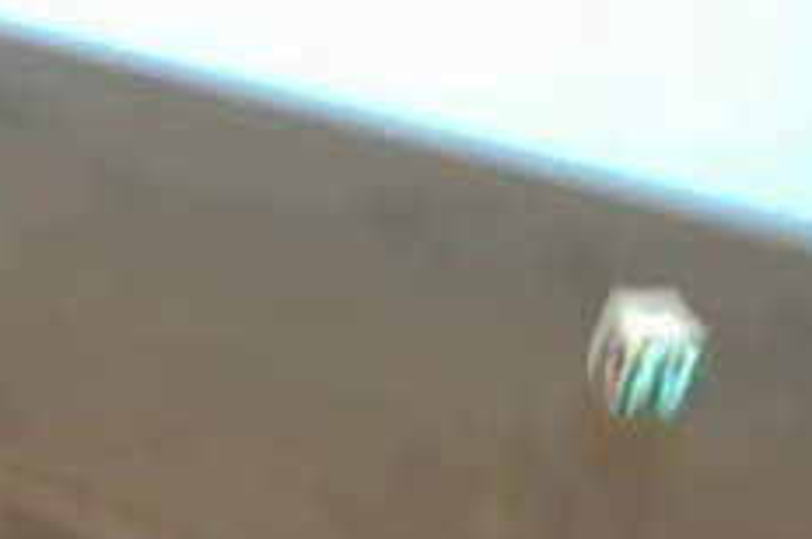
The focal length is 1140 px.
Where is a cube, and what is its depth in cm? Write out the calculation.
Position in the image: (645, 351)
Edges: (589, 353), (701, 353)
Size in pixels = 701 - 589 = 112 px
Actual size: about 4.2 cm
Distance = focal length * actual size / size in pixels = 1140 * 4.2 / 112 = 42.8 cm
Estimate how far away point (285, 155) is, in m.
0.55
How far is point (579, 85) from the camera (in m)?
0.61
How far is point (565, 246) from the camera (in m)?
0.53
